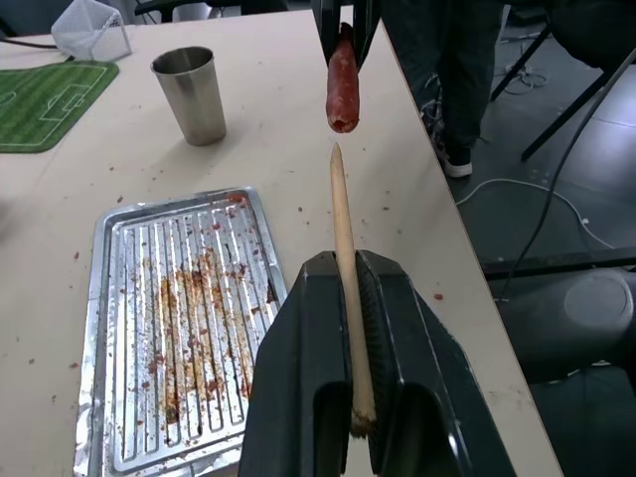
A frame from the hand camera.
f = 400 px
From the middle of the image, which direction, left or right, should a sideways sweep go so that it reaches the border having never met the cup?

right

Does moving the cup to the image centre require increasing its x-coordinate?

yes

